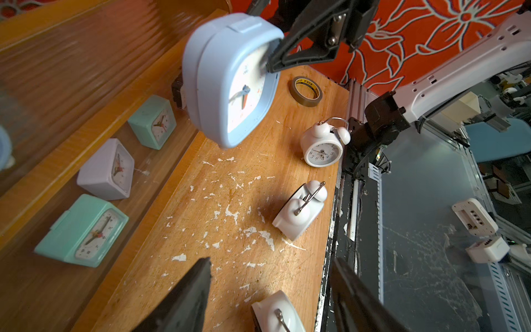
- If y coordinates were measured upward from the bottom edge of the photo, which of the lilac cube located at (107, 169) or the teal cube located at (82, 230) would have the smaller y?
- the teal cube
- Which sideways direction, left or right, would not bring the gripper nearer to the lilac cube located at (107, 169) as the camera sees it?
- right
- With a dark bar growing down from the image's top, would the teal cube located at (82, 230) stay uncovered longer than the lilac cube located at (107, 169)?
- yes
